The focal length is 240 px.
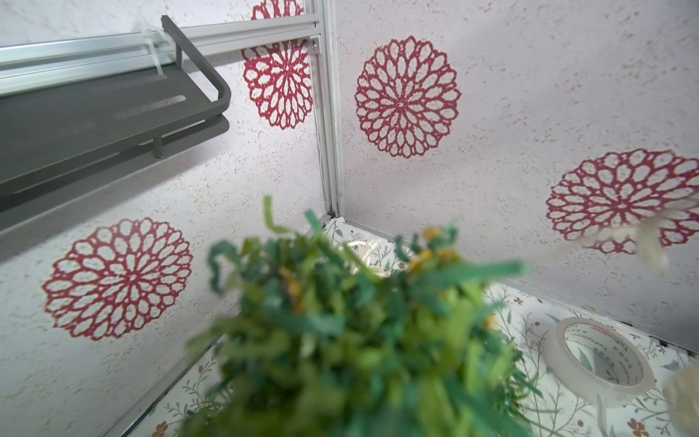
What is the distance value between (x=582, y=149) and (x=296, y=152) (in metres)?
0.469

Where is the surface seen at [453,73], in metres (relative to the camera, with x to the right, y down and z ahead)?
(0.203, -0.225, 0.410)

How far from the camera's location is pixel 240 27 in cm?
34.5

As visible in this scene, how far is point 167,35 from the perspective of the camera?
0.270 metres

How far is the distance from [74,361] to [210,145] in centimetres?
31.6

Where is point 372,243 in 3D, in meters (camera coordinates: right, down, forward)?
(0.091, 0.059, 0.557)

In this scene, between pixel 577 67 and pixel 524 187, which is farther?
pixel 524 187

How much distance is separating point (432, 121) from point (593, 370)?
43.3cm

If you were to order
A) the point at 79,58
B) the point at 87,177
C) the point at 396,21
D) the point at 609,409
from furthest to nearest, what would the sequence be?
the point at 396,21 → the point at 609,409 → the point at 79,58 → the point at 87,177

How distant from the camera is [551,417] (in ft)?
1.029

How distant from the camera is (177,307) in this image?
0.399 metres

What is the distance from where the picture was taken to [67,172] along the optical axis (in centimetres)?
17.8

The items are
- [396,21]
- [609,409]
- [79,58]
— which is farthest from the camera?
[396,21]

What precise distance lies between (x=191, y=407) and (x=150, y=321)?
136 mm

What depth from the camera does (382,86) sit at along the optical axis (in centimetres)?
49.4

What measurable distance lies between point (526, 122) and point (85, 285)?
2.136 feet

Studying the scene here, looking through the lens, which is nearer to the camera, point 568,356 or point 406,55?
point 568,356

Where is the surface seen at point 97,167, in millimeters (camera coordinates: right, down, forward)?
(-187, -36, 194)

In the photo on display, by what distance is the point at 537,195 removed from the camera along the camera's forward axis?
1.404 ft

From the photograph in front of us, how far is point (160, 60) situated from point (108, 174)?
0.149 meters

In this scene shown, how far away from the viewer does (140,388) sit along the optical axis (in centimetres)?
38.7

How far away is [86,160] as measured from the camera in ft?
0.607

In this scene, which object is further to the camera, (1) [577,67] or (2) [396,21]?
(2) [396,21]
